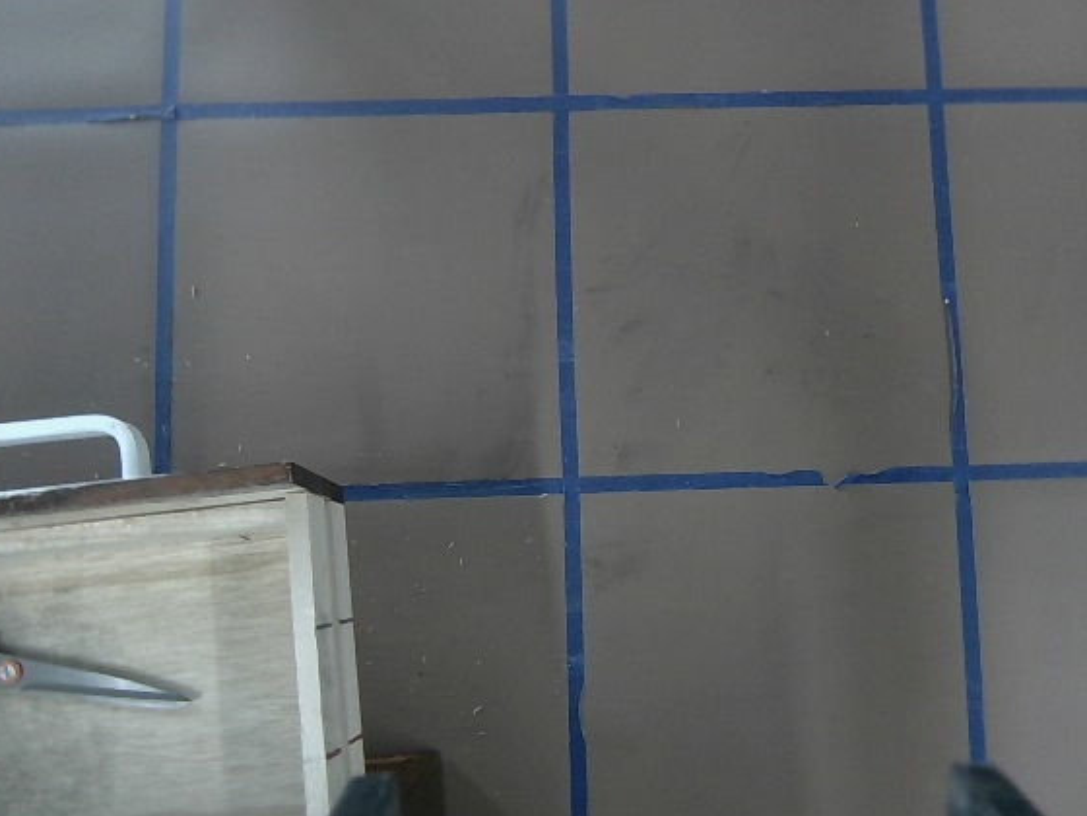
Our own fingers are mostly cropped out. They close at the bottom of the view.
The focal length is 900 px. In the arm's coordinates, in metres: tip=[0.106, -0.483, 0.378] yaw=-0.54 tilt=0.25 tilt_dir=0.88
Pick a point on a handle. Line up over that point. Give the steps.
Handle: at (84, 424)
Spot straight below the gripper: (606, 651)
Gap right in the picture ≈ -0.227 m
Gap up in the picture ≈ 0.111 m
Picture right, in the arm's axes = (cos(yaw), sin(yaw)) = (cos(-0.54), sin(-0.54)) = (0.858, -0.514)
Picture up, in the arm's axes = (-sin(yaw), cos(yaw)) = (0.514, 0.858)
Move = gap right * picture right + gap up * picture up = -0.227 * (0.858, -0.514) + 0.111 * (0.514, 0.858) = (-0.138, 0.212) m
Target = tip + move = (0.106, -0.483) + (-0.138, 0.212) = (-0.032, -0.271) m
Distance to move = sqrt((-0.138)^2 + 0.212^2) = 0.253 m
Lined up before moving (within 0.02 m)? 0.253 >= 0.02, so no
